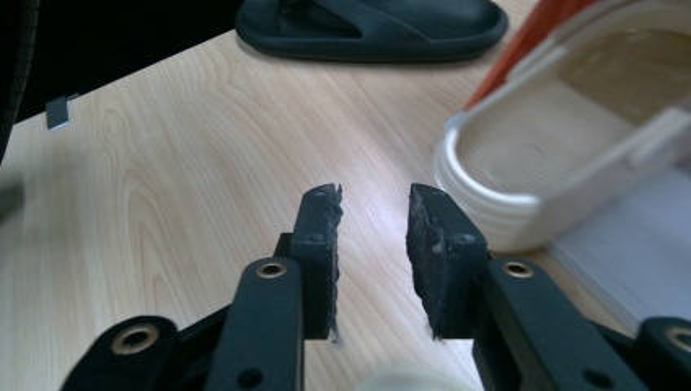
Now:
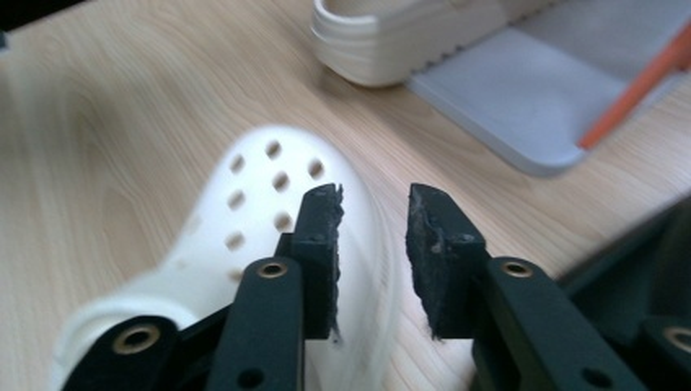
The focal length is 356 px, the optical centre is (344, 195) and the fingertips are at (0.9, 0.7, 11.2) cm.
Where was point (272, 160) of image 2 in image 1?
out of view
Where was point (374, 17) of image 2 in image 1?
[535, 196]
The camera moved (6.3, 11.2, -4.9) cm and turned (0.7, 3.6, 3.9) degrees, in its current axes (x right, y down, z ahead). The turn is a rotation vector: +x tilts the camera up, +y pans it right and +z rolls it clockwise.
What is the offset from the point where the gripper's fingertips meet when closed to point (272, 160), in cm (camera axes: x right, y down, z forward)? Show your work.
Same point in image 1: out of view, so can't triangulate
Depth ≈ 16.9 cm
Right of the camera = (x - centre x) × depth / focal length = (272 - 344) × 16.9 / 356 = -3.4 cm
Down from the camera = (y - centre y) × depth / focal length = (160 - 195) × 16.9 / 356 = -1.7 cm
Offset = (right, down, depth) - fingertips = (-3.4, -1.7, 16.9) - (0.9, 0.7, 11.2) = (-4.3, -2.4, 5.7) cm
Between the fingers? no
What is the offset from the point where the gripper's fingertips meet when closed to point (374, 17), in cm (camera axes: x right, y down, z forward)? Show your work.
Same point in image 1: (535, 196)
Lens distortion: small
Corrected for the turn = (535, 196) rotated by (-0.7, -3.6, -3.9) degrees = (507, 188)
Shift in y = 188 - 17 = 171 px
Pixels from centre = 188 - 195 = -7 px
Depth = (focal length × move down - pixels from centre × move ahead) / shift = (356 × 11.2 - (-7) × (-4.9)) / 171 = (3987.2 - 34.3) / 171 = 3952.9 / 171 = 23.1 cm
Right of the camera = (x - centre x) × depth / focal length = (374 - 344) × 23.1 / 356 = 1.9 cm
Down from the camera = (y - centre y) × depth / focal length = (17 - 195) × 23.1 / 356 = -11.6 cm
Offset = (right, down, depth) - fingertips = (1.9, -11.6, 23.1) - (0.9, 0.7, 11.2) = (1.0, -12.3, 11.9) cm
Between the fingers? no
